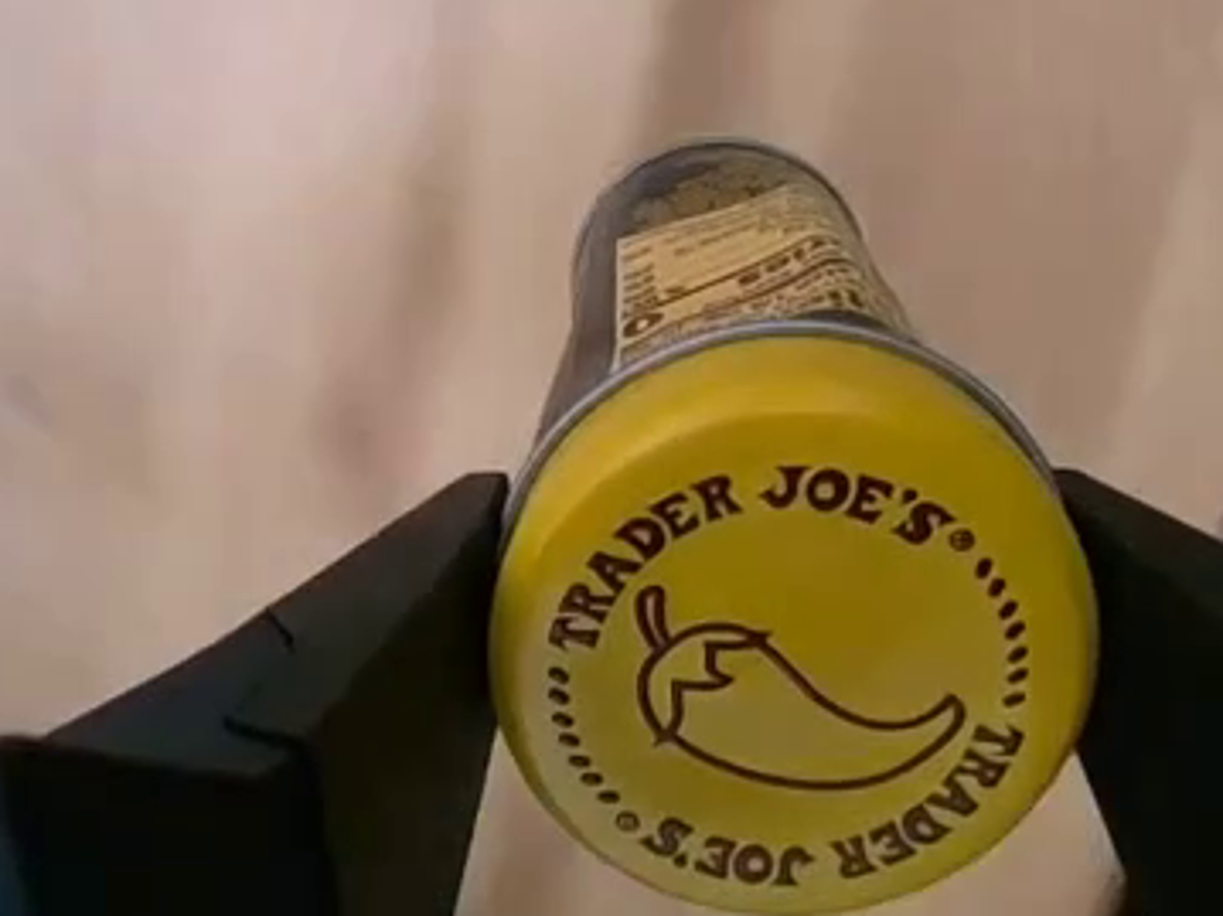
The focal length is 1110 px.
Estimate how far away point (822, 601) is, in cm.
8.3
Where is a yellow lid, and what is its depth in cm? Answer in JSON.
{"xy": [798, 611], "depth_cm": 8.3}
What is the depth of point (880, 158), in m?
0.27
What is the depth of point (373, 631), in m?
0.07
